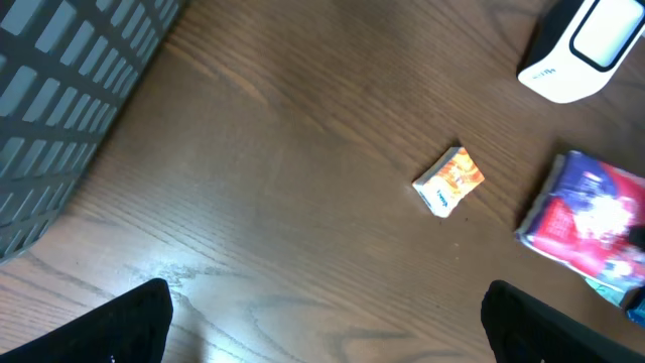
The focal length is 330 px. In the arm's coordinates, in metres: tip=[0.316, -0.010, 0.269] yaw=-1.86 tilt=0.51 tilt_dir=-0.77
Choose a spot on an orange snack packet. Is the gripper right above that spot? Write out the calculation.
Orange snack packet: at (454, 176)
Going straight down, the gripper lands at: (260, 210)
Offset right in the image ≈ 0.220 m
Offset up in the image ≈ 0.039 m
Image right, in the arm's axes = (cos(yaw), sin(yaw)) = (cos(-1.86), sin(-1.86)) = (-0.285, -0.958)
Image up, in the arm's axes = (-sin(yaw), cos(yaw)) = (0.958, -0.285)
Move = offset right × image right + offset up × image up = 0.220 × (-0.285, -0.958) + 0.039 × (0.958, -0.285) = (-0.025, -0.222) m
Goal = tip + move = (0.316, -0.010) + (-0.025, -0.222) = (0.291, -0.232) m
Distance to move = √((-0.025)² + (-0.222)²) = 0.223 m
Lined up (within 0.02 m)? 0.223 ≥ 0.02, so no
